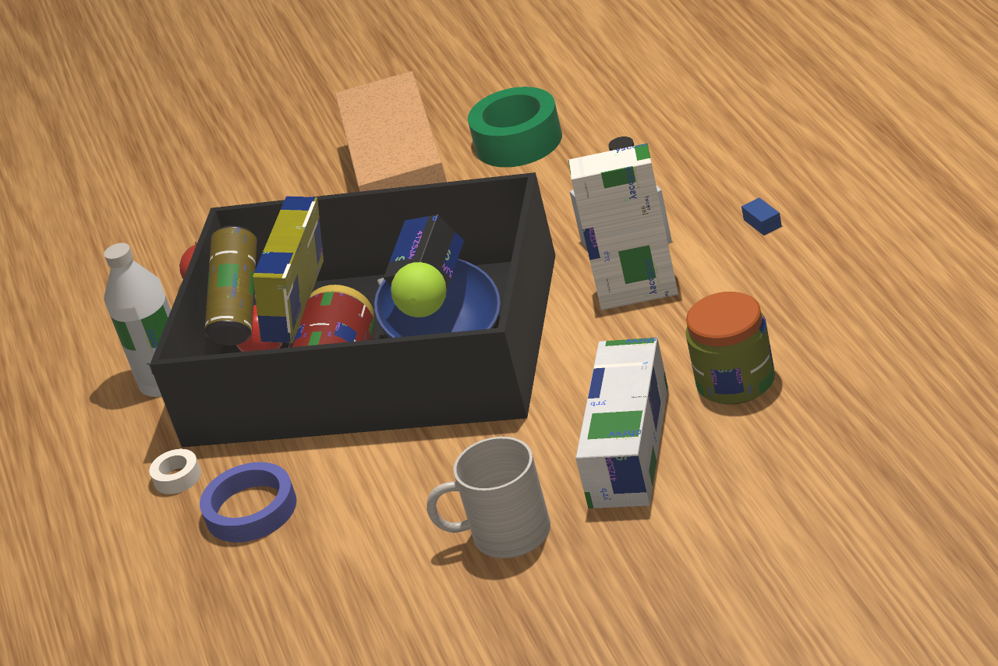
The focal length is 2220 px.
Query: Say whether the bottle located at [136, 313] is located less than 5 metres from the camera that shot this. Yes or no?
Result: yes
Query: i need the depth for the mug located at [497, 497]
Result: approximately 2.19 metres
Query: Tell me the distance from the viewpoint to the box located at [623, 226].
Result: approximately 2.47 metres
